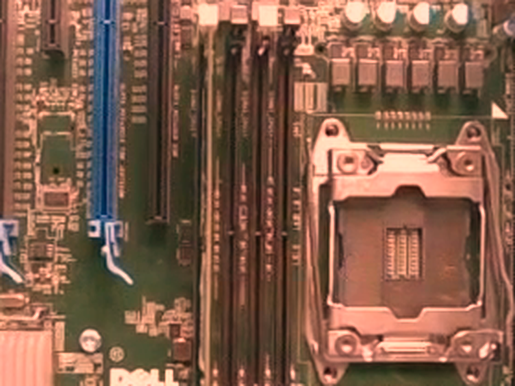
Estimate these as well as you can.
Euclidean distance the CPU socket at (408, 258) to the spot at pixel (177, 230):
9.1 centimeters
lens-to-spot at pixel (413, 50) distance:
29.7 centimeters
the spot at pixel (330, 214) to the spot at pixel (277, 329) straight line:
4.9 centimeters
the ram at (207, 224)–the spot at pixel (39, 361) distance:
8.3 centimeters
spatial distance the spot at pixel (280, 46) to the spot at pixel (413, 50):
5.4 centimeters
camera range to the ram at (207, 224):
27.9 centimeters
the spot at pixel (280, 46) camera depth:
28.7 centimeters
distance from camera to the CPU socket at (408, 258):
28.9 centimeters
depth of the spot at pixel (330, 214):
28.4 centimeters
